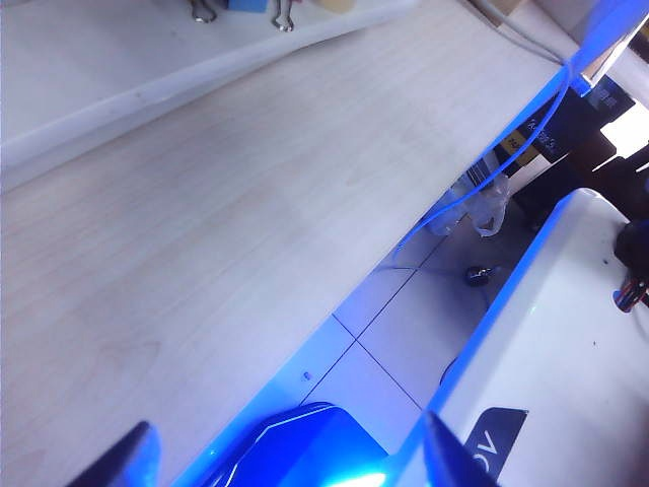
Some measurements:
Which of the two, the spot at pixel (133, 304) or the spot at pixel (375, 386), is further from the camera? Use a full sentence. Looking at the spot at pixel (133, 304) and the spot at pixel (375, 386), the one further back is the spot at pixel (375, 386).
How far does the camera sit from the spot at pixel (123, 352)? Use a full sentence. The spot at pixel (123, 352) lies at roughly 23.5 centimetres from the camera.
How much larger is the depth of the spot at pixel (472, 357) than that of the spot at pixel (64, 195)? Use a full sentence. The additional distance from the camera to the spot at pixel (472, 357), beyond the spot at pixel (64, 195), is 6.3 centimetres.
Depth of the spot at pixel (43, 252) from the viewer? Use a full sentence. The spot at pixel (43, 252) is at a depth of 23.9 centimetres.
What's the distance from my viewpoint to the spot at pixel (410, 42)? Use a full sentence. The camera sees the spot at pixel (410, 42) at a depth of 45.1 centimetres.
